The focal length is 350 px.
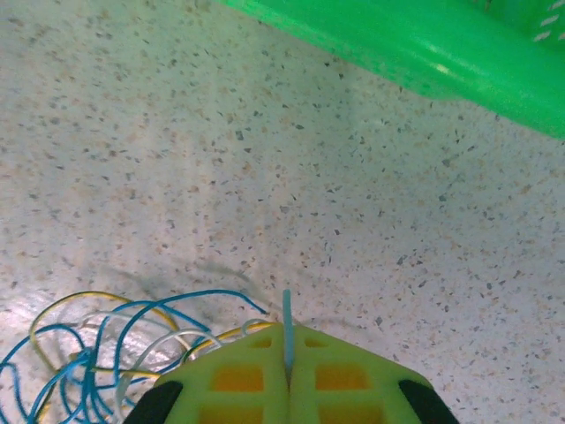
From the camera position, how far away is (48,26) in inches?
6.02

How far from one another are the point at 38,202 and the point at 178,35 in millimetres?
100

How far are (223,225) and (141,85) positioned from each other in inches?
2.92

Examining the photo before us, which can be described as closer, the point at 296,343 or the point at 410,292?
the point at 296,343

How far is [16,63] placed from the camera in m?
0.153

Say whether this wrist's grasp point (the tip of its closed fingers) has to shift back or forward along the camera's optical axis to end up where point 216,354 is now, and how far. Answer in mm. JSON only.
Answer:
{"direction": "back", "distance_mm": 19}

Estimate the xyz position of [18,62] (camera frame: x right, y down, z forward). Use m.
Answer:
(-0.119, -0.068, 0.153)

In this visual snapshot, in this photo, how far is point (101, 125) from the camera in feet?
0.513

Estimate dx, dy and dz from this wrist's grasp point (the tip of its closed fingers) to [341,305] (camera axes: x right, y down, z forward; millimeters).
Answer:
(26, 9, 75)

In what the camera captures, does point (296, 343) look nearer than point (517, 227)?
Yes

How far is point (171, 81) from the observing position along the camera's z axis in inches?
6.20

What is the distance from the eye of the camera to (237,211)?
0.162 meters

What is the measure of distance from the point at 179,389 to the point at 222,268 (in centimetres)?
10.2

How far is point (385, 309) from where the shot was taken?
0.555 ft

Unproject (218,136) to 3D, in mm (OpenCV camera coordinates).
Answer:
(-30, -37, 160)

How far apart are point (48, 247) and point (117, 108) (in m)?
0.072

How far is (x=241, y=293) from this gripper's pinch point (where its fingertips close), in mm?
65

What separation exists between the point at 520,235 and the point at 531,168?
34mm

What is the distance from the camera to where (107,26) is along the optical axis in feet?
0.507

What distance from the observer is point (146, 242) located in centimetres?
16.0

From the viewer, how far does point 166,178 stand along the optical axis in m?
0.159

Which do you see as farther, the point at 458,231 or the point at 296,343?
the point at 458,231

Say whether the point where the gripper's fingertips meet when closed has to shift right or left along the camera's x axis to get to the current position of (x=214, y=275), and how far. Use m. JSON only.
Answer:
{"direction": "left", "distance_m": 0.034}

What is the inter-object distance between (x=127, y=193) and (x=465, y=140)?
163 millimetres

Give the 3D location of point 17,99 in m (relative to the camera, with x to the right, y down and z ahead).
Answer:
(-0.120, -0.052, 0.153)
